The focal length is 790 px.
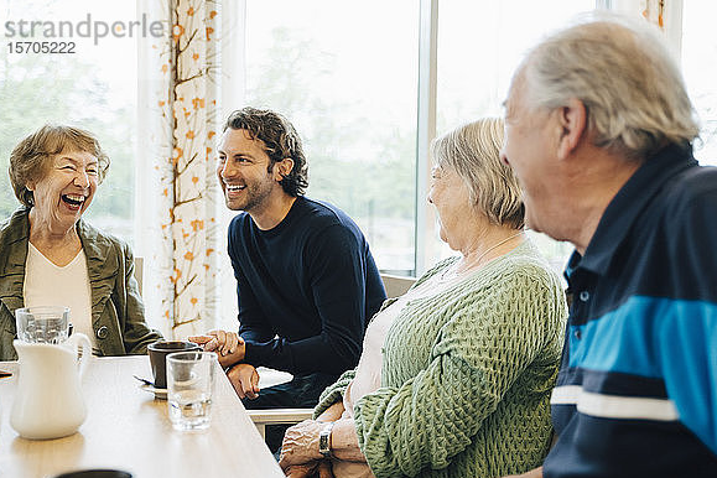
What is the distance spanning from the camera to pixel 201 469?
3.66 feet

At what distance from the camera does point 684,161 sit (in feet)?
3.17

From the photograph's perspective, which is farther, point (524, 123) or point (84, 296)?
point (84, 296)

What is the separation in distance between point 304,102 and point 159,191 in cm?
74

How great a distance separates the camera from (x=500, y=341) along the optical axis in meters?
1.38

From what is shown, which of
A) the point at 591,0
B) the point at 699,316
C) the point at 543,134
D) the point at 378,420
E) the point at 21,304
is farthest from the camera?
the point at 591,0

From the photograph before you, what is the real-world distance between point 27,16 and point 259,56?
91 centimetres

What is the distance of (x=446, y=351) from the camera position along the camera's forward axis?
1411 millimetres

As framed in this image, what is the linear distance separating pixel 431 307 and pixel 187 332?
1.84 metres

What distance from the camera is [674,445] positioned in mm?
877

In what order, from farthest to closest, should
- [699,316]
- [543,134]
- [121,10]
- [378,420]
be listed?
1. [121,10]
2. [378,420]
3. [543,134]
4. [699,316]

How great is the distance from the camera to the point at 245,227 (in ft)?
8.23

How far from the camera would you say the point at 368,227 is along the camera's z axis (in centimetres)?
354

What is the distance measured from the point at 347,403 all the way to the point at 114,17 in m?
2.08

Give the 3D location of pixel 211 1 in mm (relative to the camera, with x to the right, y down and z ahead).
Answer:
(-588, -946, 3143)

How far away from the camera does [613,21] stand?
3.22ft

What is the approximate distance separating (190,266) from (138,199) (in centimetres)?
34

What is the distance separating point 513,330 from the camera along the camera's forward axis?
1387 mm

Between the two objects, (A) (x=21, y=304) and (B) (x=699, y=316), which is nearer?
(B) (x=699, y=316)

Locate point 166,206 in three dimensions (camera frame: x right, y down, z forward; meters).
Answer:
(-0.76, -0.13, 3.11)

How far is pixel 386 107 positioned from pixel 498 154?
6.58 feet

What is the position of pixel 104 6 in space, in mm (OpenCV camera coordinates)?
(-1015, -929, 3149)

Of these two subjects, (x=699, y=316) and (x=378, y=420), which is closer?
(x=699, y=316)
